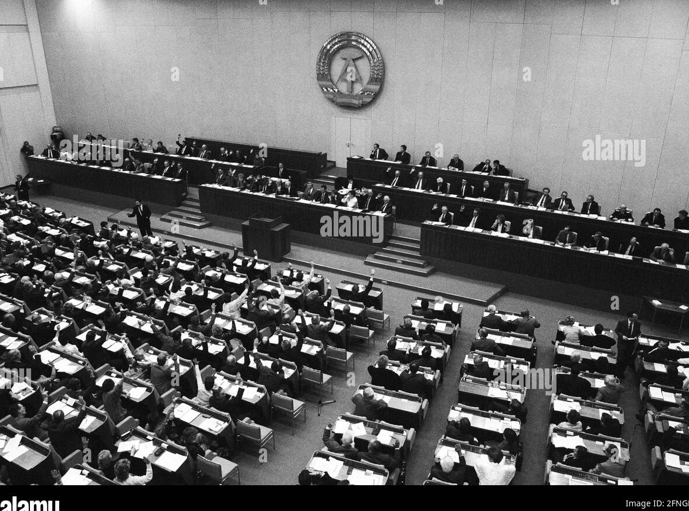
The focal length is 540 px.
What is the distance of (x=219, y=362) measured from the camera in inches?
381

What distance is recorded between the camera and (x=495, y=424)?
803 cm

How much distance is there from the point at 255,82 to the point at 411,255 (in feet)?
34.7

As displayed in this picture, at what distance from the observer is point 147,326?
10.4 metres

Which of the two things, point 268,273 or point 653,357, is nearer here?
point 653,357

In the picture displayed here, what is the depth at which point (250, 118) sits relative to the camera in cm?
2206

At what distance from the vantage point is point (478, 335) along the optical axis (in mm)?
10180

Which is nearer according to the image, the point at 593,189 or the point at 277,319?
the point at 277,319

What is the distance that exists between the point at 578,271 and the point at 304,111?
12.1m

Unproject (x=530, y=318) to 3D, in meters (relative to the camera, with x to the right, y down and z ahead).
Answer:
(3.76, 1.27, 10.87)

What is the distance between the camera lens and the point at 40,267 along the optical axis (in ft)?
43.6

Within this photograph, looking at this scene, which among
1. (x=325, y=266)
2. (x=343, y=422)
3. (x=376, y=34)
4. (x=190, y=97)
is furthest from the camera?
(x=190, y=97)

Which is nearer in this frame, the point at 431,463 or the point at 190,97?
the point at 431,463

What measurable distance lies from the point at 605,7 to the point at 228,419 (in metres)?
14.9

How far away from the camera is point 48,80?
25507mm

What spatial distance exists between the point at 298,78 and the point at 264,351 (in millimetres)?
13611

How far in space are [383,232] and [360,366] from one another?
5922 mm

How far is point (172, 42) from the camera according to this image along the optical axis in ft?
74.3

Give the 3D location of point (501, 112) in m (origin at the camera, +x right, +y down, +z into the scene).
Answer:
(5.11, -4.67, 17.55)

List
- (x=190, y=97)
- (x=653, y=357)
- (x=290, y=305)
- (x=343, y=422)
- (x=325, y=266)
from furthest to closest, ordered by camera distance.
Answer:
(x=190, y=97) > (x=325, y=266) > (x=290, y=305) > (x=653, y=357) > (x=343, y=422)

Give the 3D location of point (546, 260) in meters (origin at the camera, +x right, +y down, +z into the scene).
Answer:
(5.10, 0.12, 13.60)

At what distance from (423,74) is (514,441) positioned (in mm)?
13959

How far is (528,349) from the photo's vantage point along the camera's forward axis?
9.98 meters
